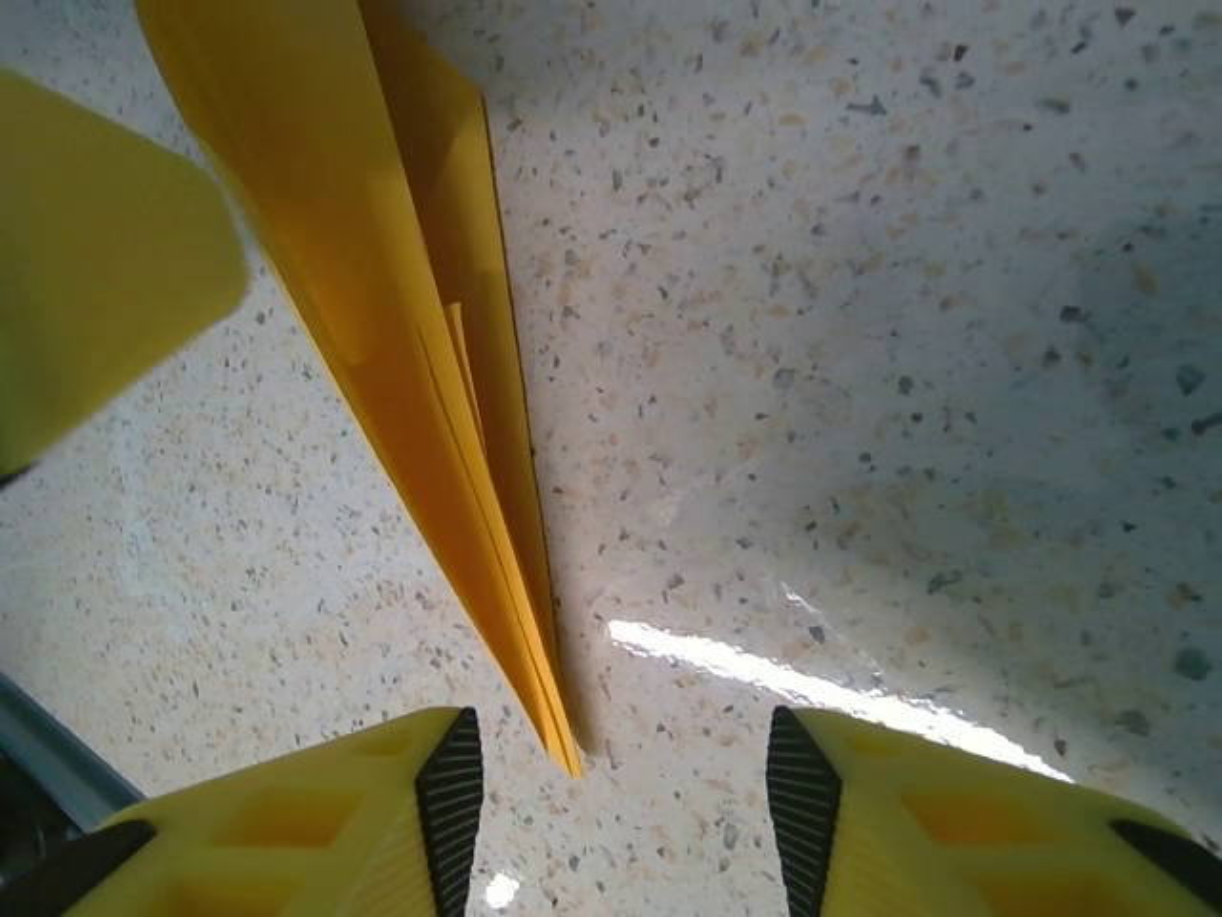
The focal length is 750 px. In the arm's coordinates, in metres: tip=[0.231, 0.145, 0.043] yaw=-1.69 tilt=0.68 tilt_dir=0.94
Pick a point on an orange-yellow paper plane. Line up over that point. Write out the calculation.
Orange-yellow paper plane: at (346, 134)
Where the gripper would land: (755, 647)
Gap right in the picture ≈ -0.088 m
Gap up in the picture ≈ 0.093 m
Picture right, in the arm's axes = (cos(yaw), sin(yaw)) = (cos(-1.69), sin(-1.69)) = (-0.119, -0.993)
Picture up, in the arm's axes = (-sin(yaw), cos(yaw)) = (0.993, -0.119)
Move = gap right × picture right + gap up × picture up = -0.088 × (-0.119, -0.993) + 0.093 × (0.993, -0.119) = (0.103, 0.076) m
Goal = tip + move = (0.231, 0.145) + (0.103, 0.076) = (0.334, 0.221) m
Length of the move = √(0.103² + 0.076²) = 0.128 m
Already lined up (within 0.02 m)? 0.128 ≥ 0.02, so no
